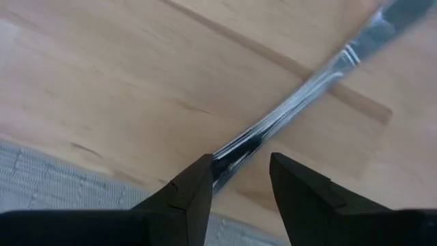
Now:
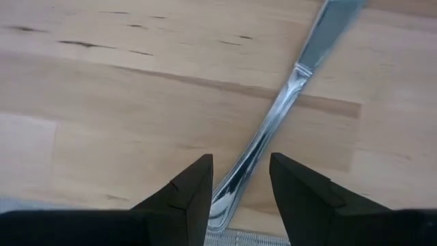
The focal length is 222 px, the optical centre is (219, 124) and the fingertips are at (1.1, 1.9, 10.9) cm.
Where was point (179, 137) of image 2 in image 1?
[182, 92]
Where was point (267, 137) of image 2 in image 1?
[284, 120]
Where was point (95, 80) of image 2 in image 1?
out of view
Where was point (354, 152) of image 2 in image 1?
[369, 161]
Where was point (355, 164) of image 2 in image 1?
[367, 173]
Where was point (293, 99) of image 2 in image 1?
[327, 86]
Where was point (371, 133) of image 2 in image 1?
[393, 145]
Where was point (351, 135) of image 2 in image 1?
[372, 141]
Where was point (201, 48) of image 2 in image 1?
out of view
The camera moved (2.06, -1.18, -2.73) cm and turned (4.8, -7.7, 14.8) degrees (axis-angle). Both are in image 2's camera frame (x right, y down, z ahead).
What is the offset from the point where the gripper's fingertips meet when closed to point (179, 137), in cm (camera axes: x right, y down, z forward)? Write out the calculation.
Match in image 1: (182, 92)
Lens distortion: small
With the camera's turn undone = (182, 92) rotated by (-4.8, 7.7, -14.8) degrees = (208, 117)
Disparity in x = 208 - 179 = 29 px
Pixels from centre = 208 - 219 = -11 px
Depth = (focal length × move right - pixels from centre × move ahead) / disparity = (222 × 2.06 - (-11) × (-2.73)) / 29 = (457.32 - 30.03) / 29 = 427.29 / 29 = 14.7 cm
Right of the camera = (x - centre x) × depth / focal length = (179 - 219) × 14.7 / 222 = -2.6 cm
Down from the camera = (y - centre y) × depth / focal length = (137 - 124) × 14.7 / 222 = 0.9 cm
From the fingertips = (right, down, depth) - fingertips = (-2.6, 0.9, 14.7) - (1.1, 1.9, 10.9) = (-3.7, -1.0, 3.8) cm
Between the fingers? no
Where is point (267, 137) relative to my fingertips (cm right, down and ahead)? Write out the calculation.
Match in image 1: (284, 120)
Lens distortion: small
With the camera's turn undone = (284, 120) rotated by (-4.8, 7.7, -14.8) degrees = (317, 117)
Disparity in x = 317 - 267 = 50 px
Pixels from centre = 317 - 219 = 98 px
Depth = (focal length × move right - pixels from centre × move ahead) / disparity = (222 × 2.06 - 98 × (-2.73)) / 50 = (457.32 - (-267.54)) / 50 = 724.86 / 50 = 14.5 cm
Right of the camera = (x - centre x) × depth / focal length = (267 - 219) × 14.5 / 222 = 3.1 cm
Down from the camera = (y - centre y) × depth / focal length = (137 - 124) × 14.5 / 222 = 0.8 cm
From the fingertips = (right, down, depth) - fingertips = (3.1, 0.8, 14.5) - (1.1, 1.9, 10.9) = (2.0, -1.1, 3.6) cm
Between the fingers? no
